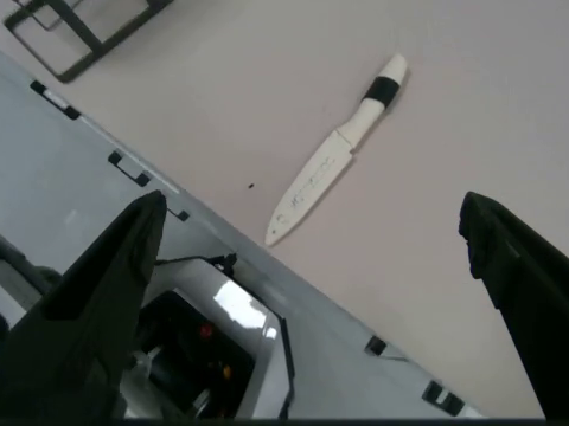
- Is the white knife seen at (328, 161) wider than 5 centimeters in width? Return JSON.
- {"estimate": false}
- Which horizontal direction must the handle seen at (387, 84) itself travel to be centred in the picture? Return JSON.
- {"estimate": "left"}
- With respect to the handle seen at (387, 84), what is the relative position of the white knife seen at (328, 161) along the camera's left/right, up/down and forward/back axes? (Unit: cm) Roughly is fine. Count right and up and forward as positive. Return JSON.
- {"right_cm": -5, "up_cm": -6, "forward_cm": 0}
